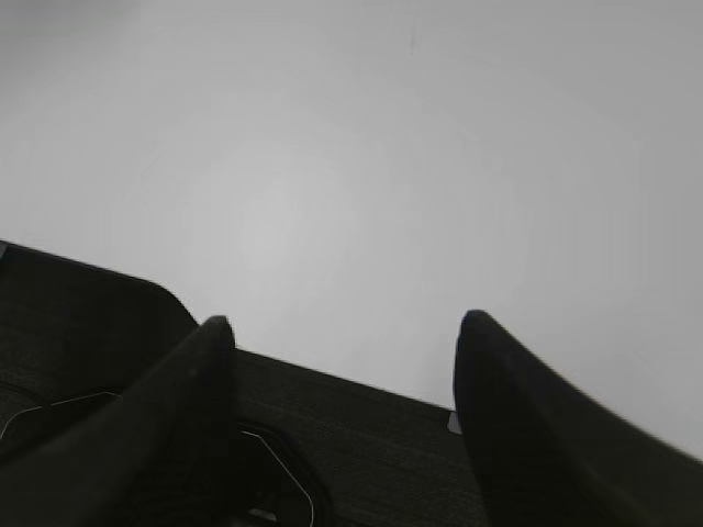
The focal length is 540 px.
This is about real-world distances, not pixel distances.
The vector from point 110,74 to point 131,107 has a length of 31 mm.
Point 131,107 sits 364 mm from the camera.
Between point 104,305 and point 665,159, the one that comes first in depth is point 665,159.
